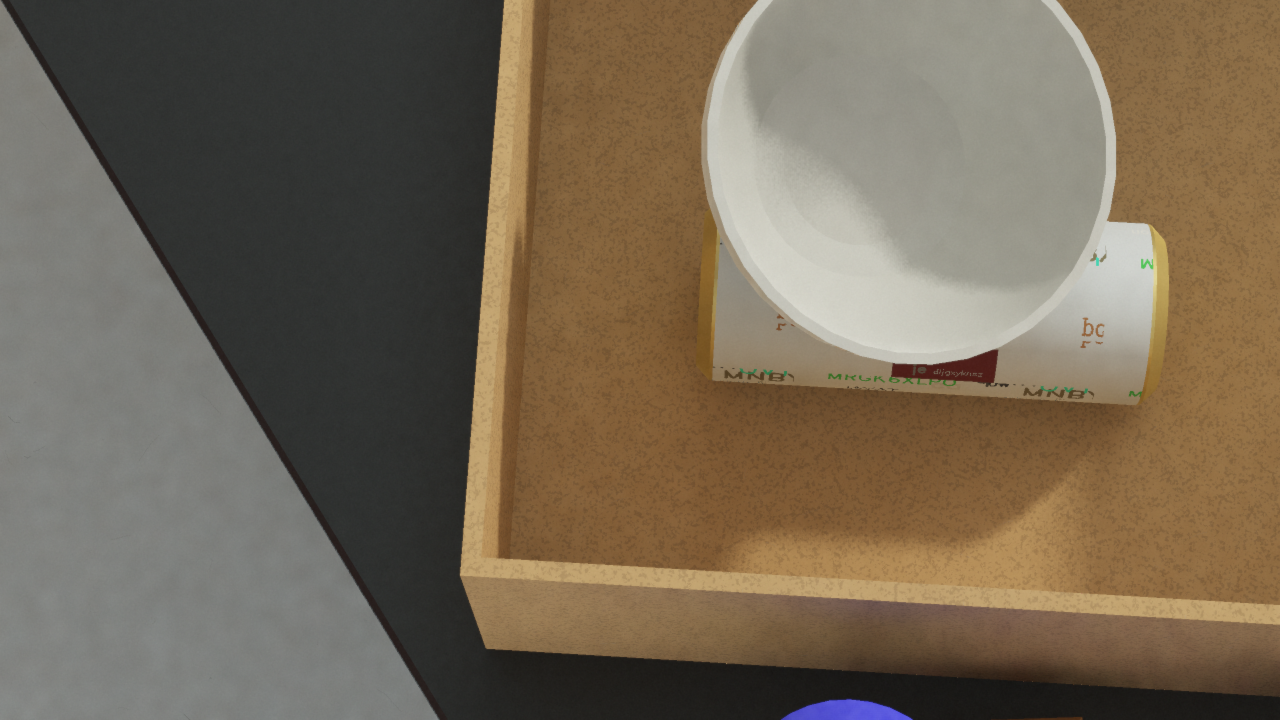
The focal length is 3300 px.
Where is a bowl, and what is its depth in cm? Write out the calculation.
Location: (909, 168)
Endpoints: (705, 182), (1114, 182)
Span in pixels = 1114 − 705 = 409 px
Real span ≈ 11.7 cm
Distance from the camera = focal length × real span / span in pixels = 3300 × 11.7 / 409 = 94.4 cm
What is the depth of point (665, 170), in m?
1.007
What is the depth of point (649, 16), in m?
1.019
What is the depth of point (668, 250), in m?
1.001
